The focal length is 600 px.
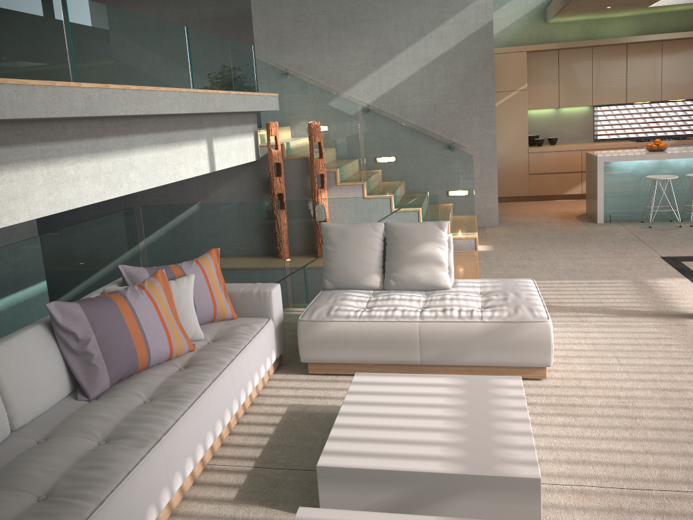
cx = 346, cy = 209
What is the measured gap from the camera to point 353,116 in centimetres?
709

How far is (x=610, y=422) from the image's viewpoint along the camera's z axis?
10.3 feet

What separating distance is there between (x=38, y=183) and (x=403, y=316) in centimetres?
235

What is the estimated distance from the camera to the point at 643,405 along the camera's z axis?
10.8 ft

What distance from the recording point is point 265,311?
3951 millimetres

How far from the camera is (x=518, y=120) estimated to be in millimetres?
9947

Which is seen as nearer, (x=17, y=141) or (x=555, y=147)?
(x=17, y=141)

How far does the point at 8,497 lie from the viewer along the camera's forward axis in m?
2.18

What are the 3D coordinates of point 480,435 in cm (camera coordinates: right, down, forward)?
(59, 100, 264)

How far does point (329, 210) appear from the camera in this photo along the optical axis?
513 centimetres

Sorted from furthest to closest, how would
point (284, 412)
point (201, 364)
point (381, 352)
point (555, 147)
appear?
point (555, 147) > point (381, 352) > point (284, 412) > point (201, 364)

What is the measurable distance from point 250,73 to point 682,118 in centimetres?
758

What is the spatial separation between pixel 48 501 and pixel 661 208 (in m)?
7.95

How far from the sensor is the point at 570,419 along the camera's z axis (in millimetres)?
3190

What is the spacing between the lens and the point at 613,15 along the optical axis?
9.74m

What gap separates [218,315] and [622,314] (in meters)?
3.08

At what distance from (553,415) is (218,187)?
17.2 feet

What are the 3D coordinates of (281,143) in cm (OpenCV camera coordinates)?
(-78, -80, 722)

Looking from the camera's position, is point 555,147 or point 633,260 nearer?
point 633,260

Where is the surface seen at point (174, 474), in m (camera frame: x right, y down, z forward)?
(-0.74, 1.14, 2.58)

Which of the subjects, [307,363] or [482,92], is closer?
[307,363]

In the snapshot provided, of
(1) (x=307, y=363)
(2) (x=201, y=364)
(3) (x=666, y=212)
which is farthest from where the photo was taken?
(3) (x=666, y=212)

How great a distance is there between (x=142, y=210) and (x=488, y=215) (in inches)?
187
